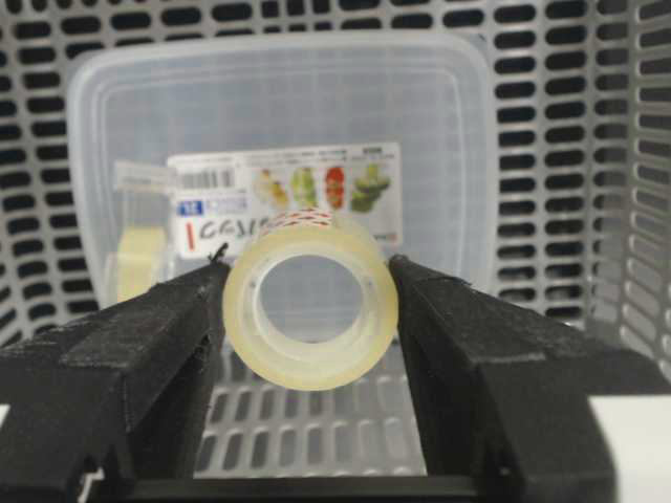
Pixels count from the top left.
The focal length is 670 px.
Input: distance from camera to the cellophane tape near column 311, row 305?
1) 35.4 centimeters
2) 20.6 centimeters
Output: 1)
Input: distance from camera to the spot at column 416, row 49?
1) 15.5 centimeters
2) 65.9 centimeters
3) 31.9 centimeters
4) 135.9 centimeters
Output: 3)
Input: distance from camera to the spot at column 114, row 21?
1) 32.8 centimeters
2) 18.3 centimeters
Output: 1)
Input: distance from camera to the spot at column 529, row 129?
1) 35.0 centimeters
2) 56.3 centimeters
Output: 1)
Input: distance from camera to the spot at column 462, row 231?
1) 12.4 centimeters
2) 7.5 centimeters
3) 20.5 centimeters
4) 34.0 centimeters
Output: 4)
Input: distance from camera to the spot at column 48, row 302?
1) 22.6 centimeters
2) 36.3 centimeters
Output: 2)
